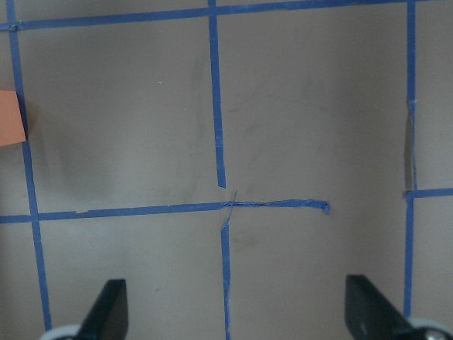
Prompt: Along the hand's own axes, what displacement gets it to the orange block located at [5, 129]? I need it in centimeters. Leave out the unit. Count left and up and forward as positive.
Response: 24.7, 6.1, 25.9

